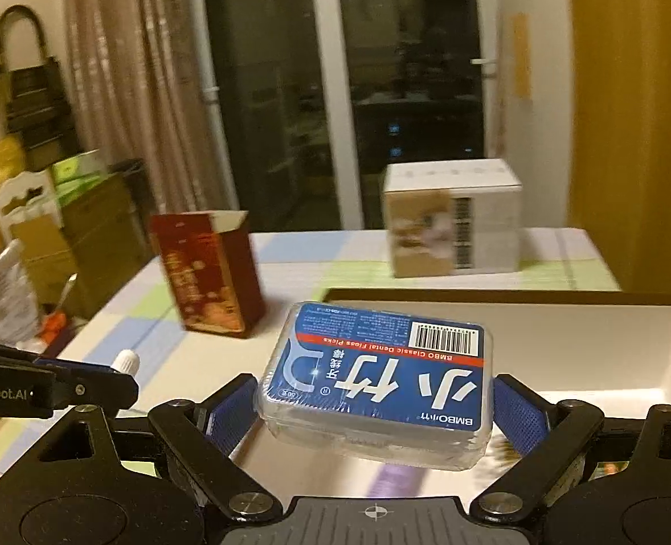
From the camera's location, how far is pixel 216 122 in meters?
1.841

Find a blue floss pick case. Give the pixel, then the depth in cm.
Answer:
(377,380), 12.9 cm

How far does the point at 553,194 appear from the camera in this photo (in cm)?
74.8

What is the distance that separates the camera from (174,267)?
0.514 metres

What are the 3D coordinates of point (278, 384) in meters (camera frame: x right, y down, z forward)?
(-0.018, 0.035, 0.133)

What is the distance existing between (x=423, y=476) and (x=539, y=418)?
270 millimetres

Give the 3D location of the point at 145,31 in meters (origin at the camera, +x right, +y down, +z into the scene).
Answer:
(-0.785, -0.960, 1.394)

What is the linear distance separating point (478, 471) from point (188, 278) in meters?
0.395

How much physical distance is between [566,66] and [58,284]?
1.445 meters

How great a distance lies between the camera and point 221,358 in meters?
0.509

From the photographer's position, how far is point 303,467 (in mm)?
319

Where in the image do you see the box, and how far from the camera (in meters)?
(633, 335), 0.315 meters

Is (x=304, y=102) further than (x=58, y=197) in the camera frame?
Yes

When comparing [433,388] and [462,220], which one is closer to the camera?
[433,388]

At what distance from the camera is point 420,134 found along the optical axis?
168.1cm

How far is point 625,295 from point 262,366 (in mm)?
391

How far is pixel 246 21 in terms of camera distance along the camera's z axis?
5.386 feet

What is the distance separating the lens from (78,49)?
154.8cm

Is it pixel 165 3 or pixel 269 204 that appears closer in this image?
pixel 165 3
